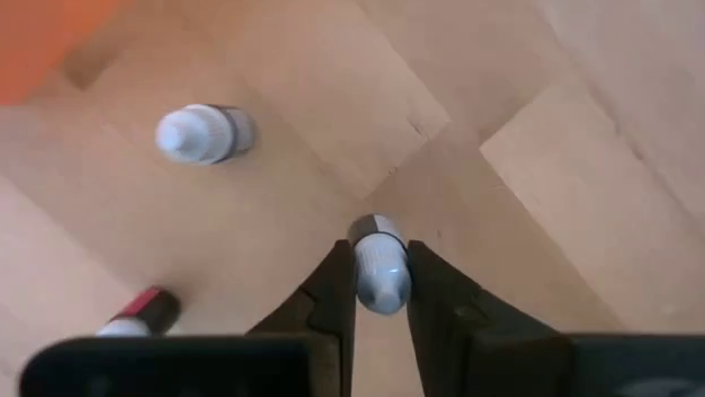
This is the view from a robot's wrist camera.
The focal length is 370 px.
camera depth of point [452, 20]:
5.2 inches.
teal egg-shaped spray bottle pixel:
Not in view.
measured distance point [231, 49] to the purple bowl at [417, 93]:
Can't see any purple bowl.
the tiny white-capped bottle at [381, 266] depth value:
3.7 inches.
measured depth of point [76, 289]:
5.9 inches.
